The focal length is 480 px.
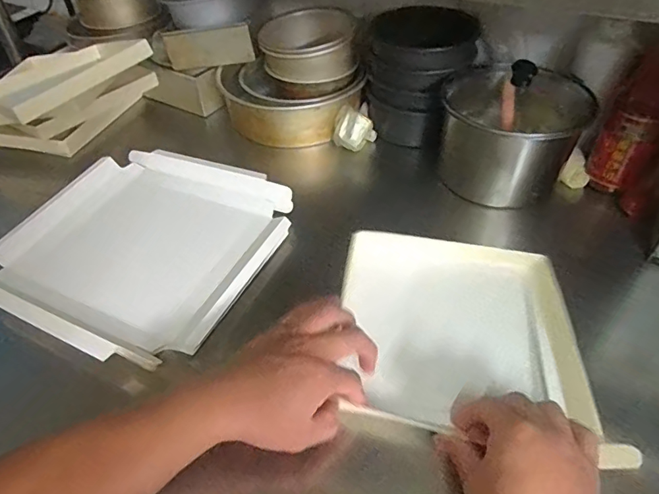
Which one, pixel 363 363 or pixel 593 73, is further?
pixel 593 73

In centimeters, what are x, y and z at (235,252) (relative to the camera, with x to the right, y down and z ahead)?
(-12.1, 0.7, 60.8)

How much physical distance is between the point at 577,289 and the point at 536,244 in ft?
0.283

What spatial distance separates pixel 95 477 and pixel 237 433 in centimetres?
11.2

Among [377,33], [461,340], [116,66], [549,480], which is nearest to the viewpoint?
[549,480]

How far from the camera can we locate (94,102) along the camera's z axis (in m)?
0.738

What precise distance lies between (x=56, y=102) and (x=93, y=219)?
0.590 ft

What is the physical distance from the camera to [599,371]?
0.670 m

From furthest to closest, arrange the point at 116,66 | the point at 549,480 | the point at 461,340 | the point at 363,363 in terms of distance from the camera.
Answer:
the point at 116,66 > the point at 461,340 > the point at 363,363 > the point at 549,480

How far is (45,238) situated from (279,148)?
383 mm

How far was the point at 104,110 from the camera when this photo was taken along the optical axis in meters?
0.768

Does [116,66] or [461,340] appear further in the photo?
[116,66]

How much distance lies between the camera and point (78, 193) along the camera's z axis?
66.7 cm

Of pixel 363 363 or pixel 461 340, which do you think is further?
pixel 461 340

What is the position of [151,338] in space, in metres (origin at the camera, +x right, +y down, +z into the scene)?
(-0.197, 0.100, 0.521)

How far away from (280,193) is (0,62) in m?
0.750

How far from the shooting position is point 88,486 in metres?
0.363

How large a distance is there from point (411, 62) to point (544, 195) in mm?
287

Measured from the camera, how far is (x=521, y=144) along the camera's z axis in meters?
0.637

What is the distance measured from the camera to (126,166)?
0.714 meters

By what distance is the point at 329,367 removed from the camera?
41.7 centimetres

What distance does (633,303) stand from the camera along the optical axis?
63.9 centimetres

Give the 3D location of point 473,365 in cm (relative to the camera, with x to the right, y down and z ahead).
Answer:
(14.6, 12.0, 50.3)
